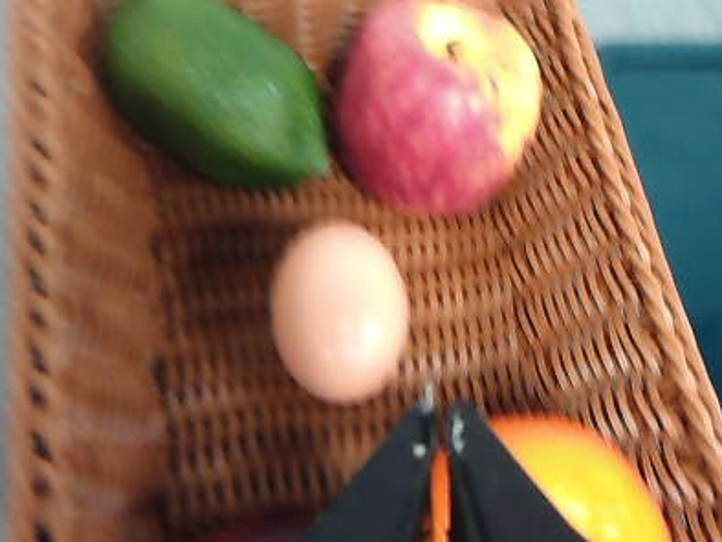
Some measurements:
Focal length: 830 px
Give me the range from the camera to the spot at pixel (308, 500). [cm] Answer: Roughly 27.4 cm.
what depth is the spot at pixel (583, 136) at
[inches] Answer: Maybe 11.7 in.
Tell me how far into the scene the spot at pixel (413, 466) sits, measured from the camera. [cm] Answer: Looks like 10.5 cm.
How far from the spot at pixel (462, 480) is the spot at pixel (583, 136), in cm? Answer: Estimated: 21.9 cm.
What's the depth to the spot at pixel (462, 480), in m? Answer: It's roughly 0.102 m from the lens.
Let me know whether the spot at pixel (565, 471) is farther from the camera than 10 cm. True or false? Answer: True
